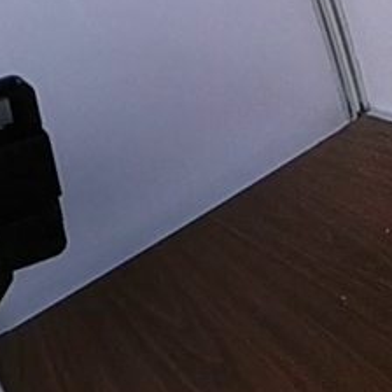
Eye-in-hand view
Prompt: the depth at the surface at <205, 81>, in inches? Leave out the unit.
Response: 32.1

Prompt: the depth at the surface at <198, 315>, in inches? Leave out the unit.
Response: 24.7

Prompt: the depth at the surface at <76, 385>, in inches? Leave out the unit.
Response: 23.4

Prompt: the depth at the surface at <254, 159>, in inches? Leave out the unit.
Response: 35.0

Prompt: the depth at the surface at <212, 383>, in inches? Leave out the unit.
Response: 21.2

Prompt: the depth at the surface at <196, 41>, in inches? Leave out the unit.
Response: 31.1

